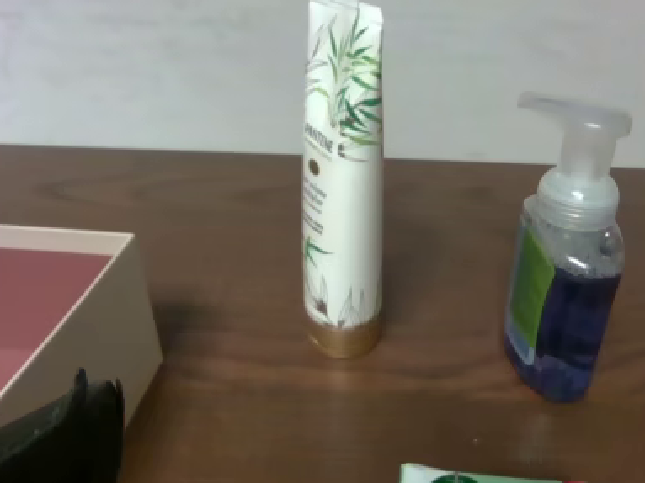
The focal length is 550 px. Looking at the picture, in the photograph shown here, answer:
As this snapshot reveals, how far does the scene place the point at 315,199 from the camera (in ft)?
0.985

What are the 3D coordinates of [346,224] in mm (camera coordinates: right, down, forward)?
(13, -9, 290)

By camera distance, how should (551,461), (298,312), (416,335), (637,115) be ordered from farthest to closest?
(637,115)
(298,312)
(416,335)
(551,461)

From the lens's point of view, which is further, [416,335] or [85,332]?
[416,335]

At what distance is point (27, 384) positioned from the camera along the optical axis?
226 mm

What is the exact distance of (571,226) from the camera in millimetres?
265

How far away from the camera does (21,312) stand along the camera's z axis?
0.347m

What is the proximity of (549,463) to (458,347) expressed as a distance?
0.309ft

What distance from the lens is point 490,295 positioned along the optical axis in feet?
1.296

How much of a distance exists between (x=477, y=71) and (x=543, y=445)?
392 millimetres

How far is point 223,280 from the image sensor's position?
0.425 meters

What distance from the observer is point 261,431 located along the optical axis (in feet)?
0.997

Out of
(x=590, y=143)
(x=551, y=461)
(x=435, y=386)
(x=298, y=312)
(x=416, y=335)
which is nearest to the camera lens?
(x=590, y=143)

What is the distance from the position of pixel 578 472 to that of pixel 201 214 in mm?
369

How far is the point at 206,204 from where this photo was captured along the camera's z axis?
0.526m

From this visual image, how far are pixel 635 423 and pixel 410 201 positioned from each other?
28.8cm

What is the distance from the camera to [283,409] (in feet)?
1.034

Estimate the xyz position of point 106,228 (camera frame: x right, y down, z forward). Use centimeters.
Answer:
(-18.2, -1.2, 49.4)

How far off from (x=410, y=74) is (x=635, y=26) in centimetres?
23.0

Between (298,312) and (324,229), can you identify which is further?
(298,312)

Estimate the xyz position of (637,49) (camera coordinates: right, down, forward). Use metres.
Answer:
(0.319, -0.195, 0.512)

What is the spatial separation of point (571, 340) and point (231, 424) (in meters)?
0.191

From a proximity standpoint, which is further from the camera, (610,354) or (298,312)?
(298,312)
